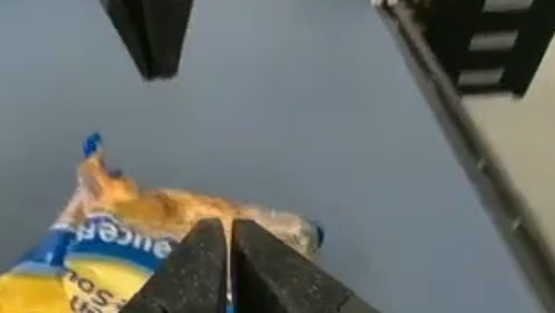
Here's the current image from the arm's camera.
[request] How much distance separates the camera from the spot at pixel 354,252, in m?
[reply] Close to 0.278 m.
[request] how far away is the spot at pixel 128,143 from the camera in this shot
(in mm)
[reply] Looks like 318 mm.
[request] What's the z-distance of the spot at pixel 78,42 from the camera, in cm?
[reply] Maybe 38.3 cm.
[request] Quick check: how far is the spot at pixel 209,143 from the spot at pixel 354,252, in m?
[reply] Just about 0.100 m.
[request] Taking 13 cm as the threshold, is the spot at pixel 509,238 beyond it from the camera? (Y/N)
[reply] Y
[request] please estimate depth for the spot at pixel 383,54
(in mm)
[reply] Depth: 399 mm.
